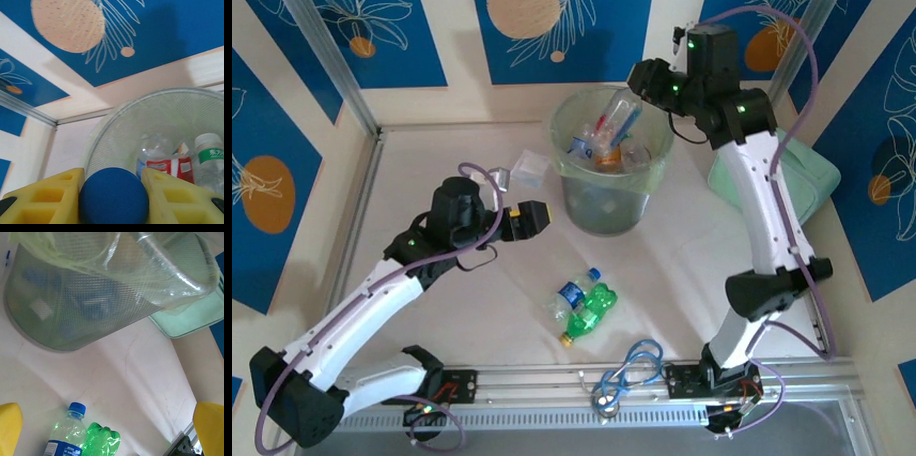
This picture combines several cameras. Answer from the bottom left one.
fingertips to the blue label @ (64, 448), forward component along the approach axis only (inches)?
4.1 inches.
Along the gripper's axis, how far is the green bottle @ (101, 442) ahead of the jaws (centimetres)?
13.2 centimetres.
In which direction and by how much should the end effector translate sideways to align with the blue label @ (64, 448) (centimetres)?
Left by 6.0 centimetres.
